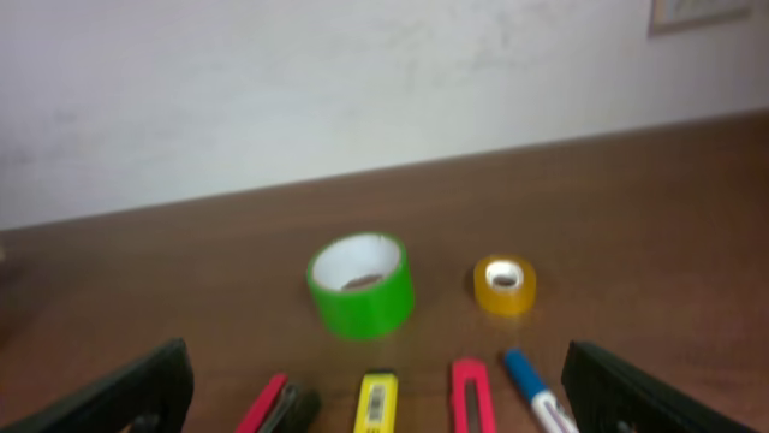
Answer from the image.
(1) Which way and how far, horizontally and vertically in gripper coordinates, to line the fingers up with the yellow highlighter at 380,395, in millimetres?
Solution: left 1 millimetre, then down 149 millimetres
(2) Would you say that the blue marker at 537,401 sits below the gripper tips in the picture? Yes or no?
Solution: yes
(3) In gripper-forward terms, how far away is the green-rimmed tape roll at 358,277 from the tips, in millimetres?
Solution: 264 millimetres
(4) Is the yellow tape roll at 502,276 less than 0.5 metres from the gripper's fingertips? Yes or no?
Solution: yes
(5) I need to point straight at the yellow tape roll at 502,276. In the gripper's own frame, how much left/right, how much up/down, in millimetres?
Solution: right 107 millimetres, down 123 millimetres
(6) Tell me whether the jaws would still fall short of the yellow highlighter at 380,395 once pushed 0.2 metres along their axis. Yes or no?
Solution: no
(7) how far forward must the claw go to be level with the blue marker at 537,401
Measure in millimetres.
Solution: 101 millimetres
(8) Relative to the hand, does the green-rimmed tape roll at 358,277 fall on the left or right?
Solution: left
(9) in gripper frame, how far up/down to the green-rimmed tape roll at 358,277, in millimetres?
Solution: down 151 millimetres
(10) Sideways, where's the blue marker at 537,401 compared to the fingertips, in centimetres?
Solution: right 9.7 centimetres
